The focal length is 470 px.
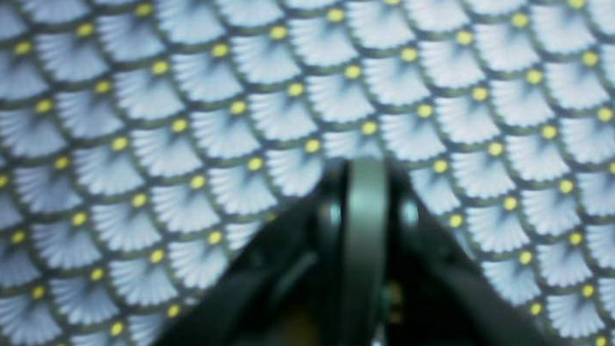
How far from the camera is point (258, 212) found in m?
0.230

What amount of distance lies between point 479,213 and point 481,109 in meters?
0.051

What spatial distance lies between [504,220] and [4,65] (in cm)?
25.0

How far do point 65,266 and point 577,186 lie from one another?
0.252 meters

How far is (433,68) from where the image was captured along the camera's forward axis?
0.758ft

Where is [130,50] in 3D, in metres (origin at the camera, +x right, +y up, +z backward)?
(-0.082, 0.057, -0.238)

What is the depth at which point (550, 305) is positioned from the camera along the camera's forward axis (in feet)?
0.725

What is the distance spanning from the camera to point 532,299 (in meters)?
0.221

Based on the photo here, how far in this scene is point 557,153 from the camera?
225 mm

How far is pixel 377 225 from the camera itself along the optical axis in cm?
9.2

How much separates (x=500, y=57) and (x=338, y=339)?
0.183 metres

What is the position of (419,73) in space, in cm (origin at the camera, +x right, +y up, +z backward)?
(5.5, 4.8, -23.1)

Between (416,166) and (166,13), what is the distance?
13.9 centimetres

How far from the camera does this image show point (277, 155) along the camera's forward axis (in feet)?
0.760

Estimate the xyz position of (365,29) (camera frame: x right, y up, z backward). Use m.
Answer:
(0.029, 0.069, -0.234)

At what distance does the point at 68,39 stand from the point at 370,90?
144 mm

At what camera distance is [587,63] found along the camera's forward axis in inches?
8.96

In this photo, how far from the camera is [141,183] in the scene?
23.4 cm
